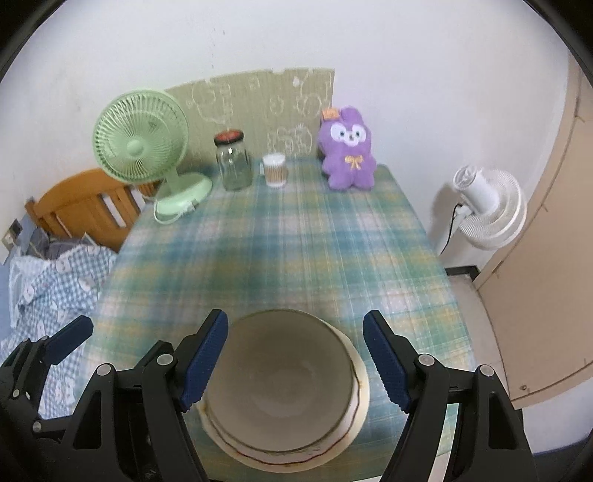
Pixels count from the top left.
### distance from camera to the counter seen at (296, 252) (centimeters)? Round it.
Roughly 42 centimeters from the viewpoint.

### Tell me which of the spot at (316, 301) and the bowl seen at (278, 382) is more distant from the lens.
My answer is the spot at (316, 301).

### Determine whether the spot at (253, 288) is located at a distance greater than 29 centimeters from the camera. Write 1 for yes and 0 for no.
1

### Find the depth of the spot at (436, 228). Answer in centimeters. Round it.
Maybe 87 centimeters.

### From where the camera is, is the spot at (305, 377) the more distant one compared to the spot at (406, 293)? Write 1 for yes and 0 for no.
0

